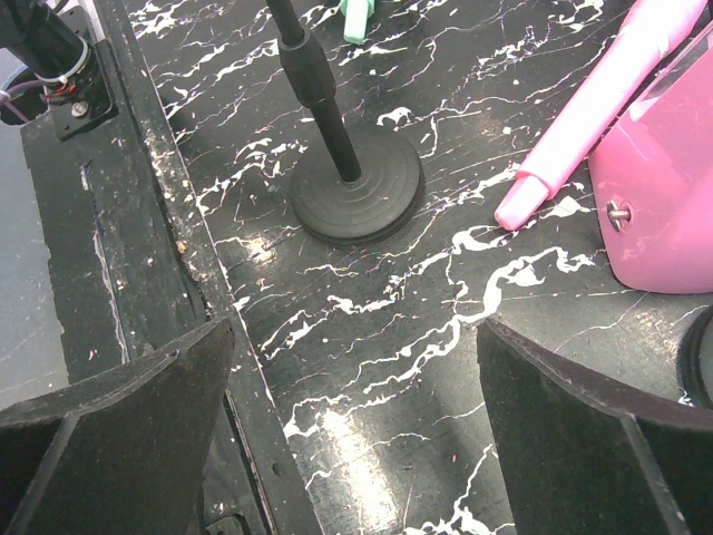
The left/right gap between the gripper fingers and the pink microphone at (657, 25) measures 21.4 cm right.
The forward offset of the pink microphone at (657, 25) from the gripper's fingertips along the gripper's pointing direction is 25.1 cm.
